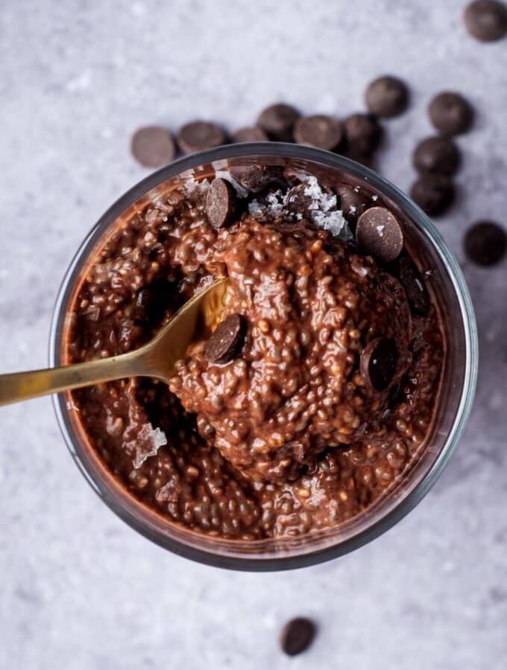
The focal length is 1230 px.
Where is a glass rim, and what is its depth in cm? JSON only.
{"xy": [464, 315], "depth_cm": 27.0}
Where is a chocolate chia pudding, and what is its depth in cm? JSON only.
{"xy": [268, 356], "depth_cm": 24.4}
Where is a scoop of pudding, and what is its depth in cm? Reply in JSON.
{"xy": [293, 349], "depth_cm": 24.3}
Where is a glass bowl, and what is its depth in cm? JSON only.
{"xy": [446, 401], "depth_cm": 27.1}
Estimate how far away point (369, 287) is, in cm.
24.8
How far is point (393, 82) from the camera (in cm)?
31.7
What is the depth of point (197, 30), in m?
0.32
